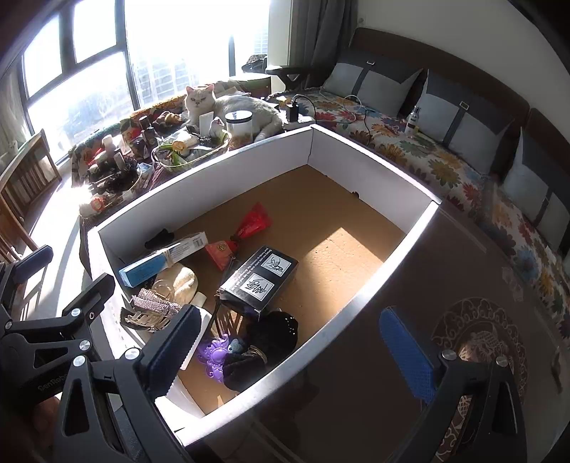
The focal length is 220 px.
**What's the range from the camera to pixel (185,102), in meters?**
Around 0.699 metres.

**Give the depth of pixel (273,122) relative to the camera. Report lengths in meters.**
Around 0.727 metres.

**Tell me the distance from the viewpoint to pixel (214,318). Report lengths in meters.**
Around 0.277 metres.

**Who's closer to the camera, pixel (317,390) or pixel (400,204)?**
Pixel (317,390).

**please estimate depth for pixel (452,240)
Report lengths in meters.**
Around 0.392 metres.

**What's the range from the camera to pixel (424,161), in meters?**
Around 0.731 metres.

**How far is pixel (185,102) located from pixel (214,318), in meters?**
Around 0.877 metres.

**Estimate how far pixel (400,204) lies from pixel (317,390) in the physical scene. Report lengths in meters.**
Around 0.336 metres.

